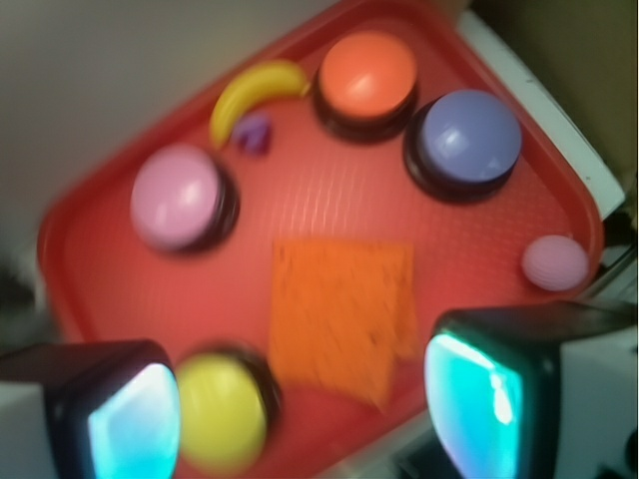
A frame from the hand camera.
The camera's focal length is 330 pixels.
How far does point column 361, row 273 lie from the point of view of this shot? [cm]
26.2 centimetres.
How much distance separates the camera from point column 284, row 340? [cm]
26.4 centimetres.
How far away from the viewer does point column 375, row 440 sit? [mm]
250 millimetres.
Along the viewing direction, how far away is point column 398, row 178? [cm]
28.1 centimetres.
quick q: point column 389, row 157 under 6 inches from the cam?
No.
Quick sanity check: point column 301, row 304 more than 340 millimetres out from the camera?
No.
